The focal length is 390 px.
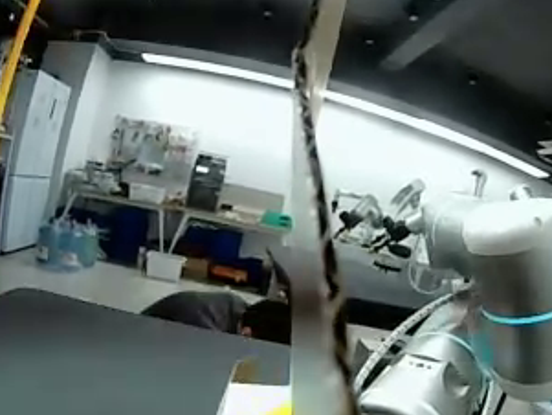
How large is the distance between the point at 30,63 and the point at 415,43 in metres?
4.528

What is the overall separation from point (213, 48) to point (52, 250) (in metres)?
3.024

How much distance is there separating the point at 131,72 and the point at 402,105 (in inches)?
142.90

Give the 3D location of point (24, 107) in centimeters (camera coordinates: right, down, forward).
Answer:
(-255.7, -111.2, 327.6)

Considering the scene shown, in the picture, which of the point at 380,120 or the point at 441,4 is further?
the point at 380,120

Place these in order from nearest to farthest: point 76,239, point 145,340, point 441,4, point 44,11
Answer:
point 145,340 < point 441,4 < point 76,239 < point 44,11

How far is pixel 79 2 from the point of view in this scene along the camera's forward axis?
4.030m

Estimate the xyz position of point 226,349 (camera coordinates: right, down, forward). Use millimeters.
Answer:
(-86, 237, 618)

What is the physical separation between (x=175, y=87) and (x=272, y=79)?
1.280 meters

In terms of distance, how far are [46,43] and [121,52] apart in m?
1.104

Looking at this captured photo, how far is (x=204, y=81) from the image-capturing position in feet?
16.120

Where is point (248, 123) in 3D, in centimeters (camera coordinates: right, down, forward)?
(-35.9, -108.1, 491.9)

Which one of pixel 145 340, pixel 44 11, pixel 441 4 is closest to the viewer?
pixel 145 340

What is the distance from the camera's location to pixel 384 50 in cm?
425.0

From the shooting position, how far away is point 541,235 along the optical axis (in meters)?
0.278

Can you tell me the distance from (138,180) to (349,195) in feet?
8.740

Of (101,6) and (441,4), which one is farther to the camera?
(101,6)

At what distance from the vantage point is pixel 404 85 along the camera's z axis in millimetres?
4764

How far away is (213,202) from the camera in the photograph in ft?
14.559

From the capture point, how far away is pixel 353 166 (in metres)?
4.958

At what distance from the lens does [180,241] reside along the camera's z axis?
4427 millimetres

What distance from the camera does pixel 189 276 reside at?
4151 mm

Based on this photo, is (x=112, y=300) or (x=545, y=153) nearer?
(x=112, y=300)
